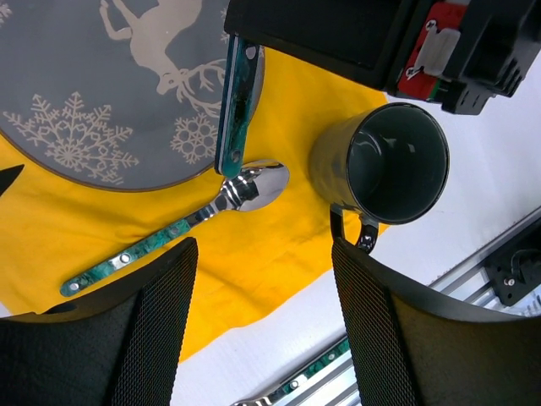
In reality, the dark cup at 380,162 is 10.5cm wide.
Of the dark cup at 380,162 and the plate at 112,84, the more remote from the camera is the dark cup.
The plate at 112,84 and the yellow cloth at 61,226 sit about 11.9cm from each other.
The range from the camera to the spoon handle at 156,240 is 28.0cm.
